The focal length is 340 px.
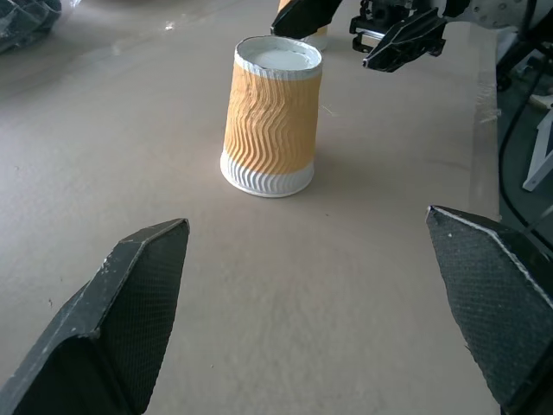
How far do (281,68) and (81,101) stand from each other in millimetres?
191

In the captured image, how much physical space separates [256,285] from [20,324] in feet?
0.368

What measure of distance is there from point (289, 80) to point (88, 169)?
0.150 meters

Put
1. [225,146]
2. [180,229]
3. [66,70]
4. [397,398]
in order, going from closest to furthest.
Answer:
[180,229]
[397,398]
[225,146]
[66,70]

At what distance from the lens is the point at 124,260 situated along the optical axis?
0.069m

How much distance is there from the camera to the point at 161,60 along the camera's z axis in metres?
0.359

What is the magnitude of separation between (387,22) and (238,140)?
0.163 m

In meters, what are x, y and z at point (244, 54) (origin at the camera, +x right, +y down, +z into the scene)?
(-0.020, -0.095, 0.209)

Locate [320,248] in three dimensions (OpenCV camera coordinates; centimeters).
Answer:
(2.7, 2.4, 20.9)

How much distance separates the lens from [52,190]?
8.46 inches

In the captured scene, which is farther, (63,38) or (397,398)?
(63,38)

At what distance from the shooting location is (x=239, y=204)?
227 millimetres

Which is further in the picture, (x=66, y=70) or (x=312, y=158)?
(x=66, y=70)

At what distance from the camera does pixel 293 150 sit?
0.224 meters

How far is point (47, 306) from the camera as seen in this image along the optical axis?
6.37 inches

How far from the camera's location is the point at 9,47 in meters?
0.338

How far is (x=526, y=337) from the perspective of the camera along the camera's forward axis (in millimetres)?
63

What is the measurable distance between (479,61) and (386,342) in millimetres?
454

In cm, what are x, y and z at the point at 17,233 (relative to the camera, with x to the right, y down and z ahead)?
(-14.6, 1.4, 18.8)

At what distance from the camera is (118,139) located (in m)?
0.260

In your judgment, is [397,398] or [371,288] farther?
[371,288]

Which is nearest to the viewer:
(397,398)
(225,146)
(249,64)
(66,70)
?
(397,398)

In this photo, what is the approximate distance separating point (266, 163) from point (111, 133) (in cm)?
13.2
